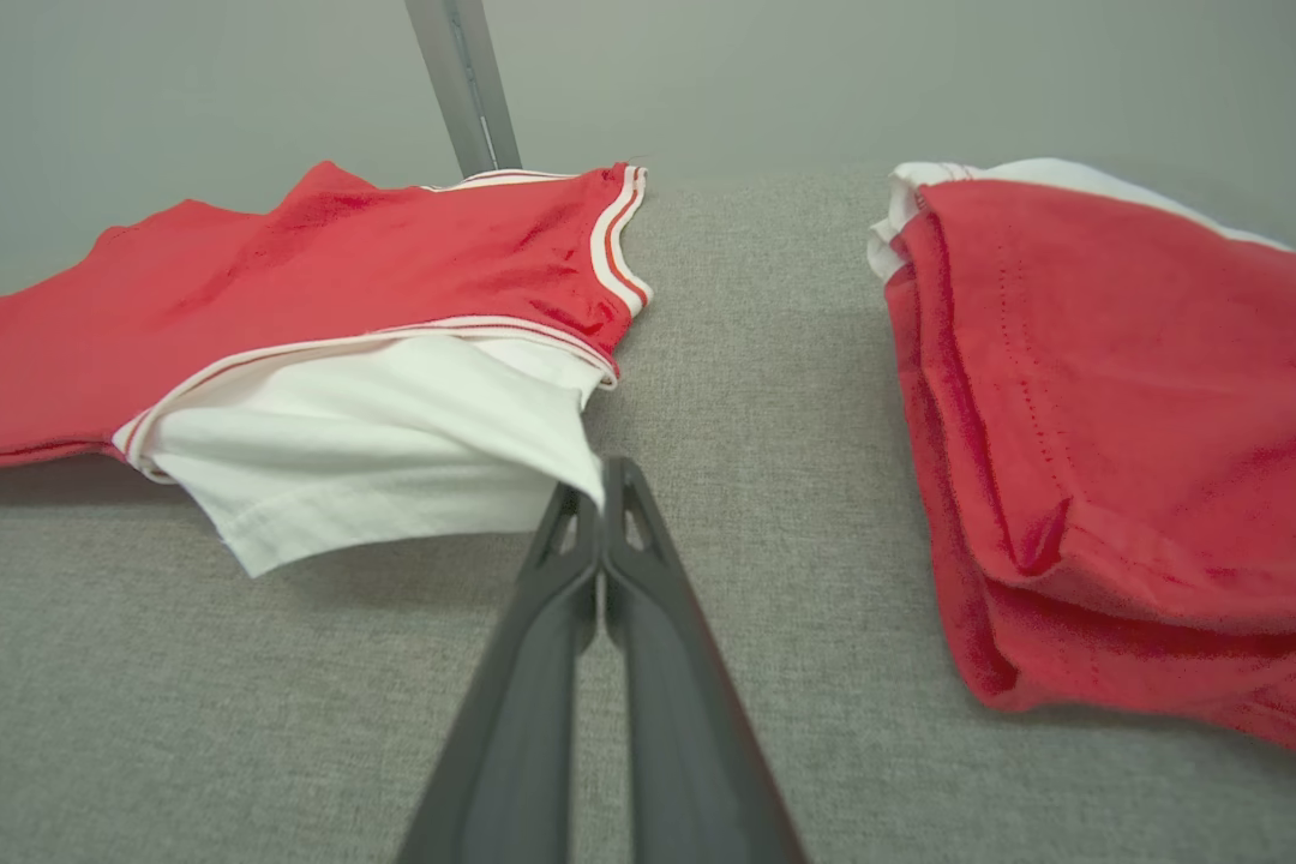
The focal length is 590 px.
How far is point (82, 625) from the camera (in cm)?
19.0
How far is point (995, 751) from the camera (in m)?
0.13
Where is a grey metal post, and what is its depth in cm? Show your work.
Location: (468, 85)
Edges: (434, 91), (499, 75)
Apparent span = √((499 − 434)² + (91 − 75)²) = 67 px
True span ≈ 7.3 cm
Distance = focal length × true span / apparent span = 590 × 7.3 / 67 = 64.3 cm
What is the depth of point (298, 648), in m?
0.17
